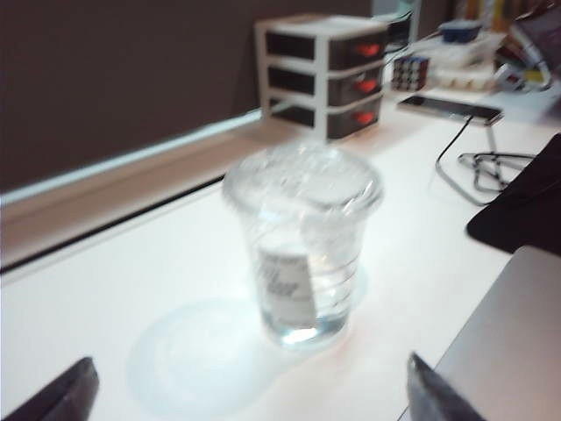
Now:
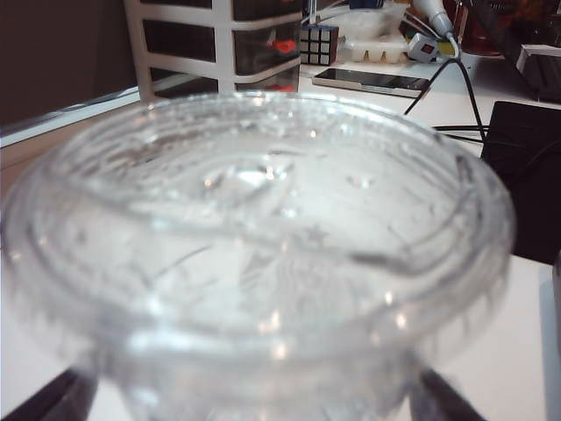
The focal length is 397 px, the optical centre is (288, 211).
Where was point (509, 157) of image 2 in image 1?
[536, 182]
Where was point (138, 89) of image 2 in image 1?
[260, 110]
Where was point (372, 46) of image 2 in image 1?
[459, 75]
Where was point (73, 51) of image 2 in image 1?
[221, 87]
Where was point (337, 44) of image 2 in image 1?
[426, 72]
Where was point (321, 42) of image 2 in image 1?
[411, 72]
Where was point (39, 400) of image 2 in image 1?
on the gripper
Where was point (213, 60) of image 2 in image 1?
[313, 95]
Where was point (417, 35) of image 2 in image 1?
[502, 67]
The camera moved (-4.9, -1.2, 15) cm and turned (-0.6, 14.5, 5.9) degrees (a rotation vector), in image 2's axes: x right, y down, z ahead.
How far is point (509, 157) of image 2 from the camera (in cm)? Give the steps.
Match in image 1: (536, 182)
Lens distortion: small
Without the rotation = (536, 182) rotated by (0.6, -14.5, -5.9) degrees = (410, 163)
Disparity in x = 410 - 509 = -99 px
Pixels from centre = 410 - 288 = 122 px
Depth = (focal length * move right - pixels from centre * move ahead) / disparity = (397 * (-4.9) - 122 * 15) / (-99) = (-1945.3 - 1830) / (-99) = -3775.3 / (-99) = 38.1 cm
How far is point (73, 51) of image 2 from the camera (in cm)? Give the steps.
Match in image 1: (221, 87)
Lens distortion: small
Without the rotation = (221, 87) rotated by (0.6, -14.5, -5.9) degrees = (96, 85)
Disparity in y = 85 - 51 = 34 px
Pixels from centre = 85 - 211 = -126 px
Depth = (focal length * move down - pixels from centre * move ahead) / disparity = (397 * (-1.2) - (-126) * 15) / 34 = (-476.4 - (-1890)) / 34 = 1413.6 / 34 = 41.6 cm
